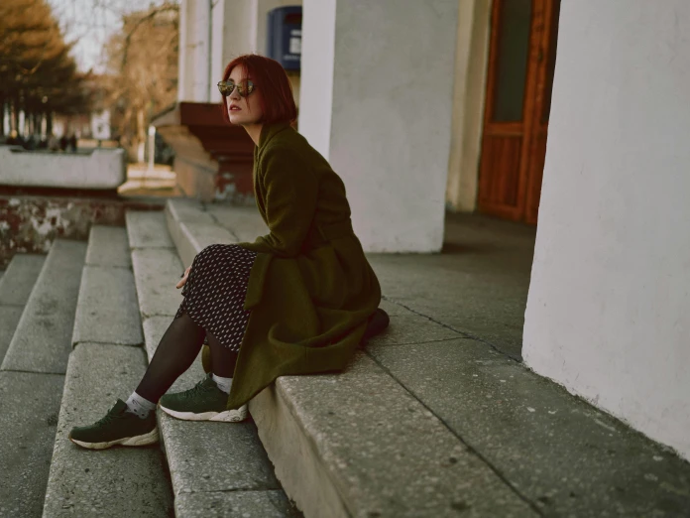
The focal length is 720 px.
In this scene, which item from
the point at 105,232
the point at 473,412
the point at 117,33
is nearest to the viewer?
the point at 473,412

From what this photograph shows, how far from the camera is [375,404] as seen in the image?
78.2 inches

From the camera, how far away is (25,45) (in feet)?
116

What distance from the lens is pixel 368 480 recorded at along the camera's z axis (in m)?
1.54

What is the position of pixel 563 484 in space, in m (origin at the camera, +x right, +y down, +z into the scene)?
(0.48, 0.50, 1.61)

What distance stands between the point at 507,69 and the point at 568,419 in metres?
5.87

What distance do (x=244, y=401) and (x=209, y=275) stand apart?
1.42 ft

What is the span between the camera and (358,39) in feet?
14.0

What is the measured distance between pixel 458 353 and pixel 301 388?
2.24 ft

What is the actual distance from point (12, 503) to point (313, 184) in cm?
142

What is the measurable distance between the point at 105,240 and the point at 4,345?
1941mm

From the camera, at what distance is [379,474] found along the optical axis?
1.58 metres

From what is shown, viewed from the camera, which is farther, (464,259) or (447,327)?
(464,259)

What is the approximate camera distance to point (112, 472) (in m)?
2.26

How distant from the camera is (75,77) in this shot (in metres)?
51.2

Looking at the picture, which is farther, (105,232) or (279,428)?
(105,232)

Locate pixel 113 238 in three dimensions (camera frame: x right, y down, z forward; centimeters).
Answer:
(-202, -18, 626)

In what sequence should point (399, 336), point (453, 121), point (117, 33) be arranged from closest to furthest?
point (399, 336) < point (453, 121) < point (117, 33)

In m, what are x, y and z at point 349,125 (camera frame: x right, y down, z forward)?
(0.03, -0.80, 4.35)

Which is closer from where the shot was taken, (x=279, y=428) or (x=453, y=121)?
(x=279, y=428)

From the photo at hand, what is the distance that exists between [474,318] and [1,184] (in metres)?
5.50

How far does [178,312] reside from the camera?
2.40 metres

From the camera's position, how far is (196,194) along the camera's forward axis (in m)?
7.84
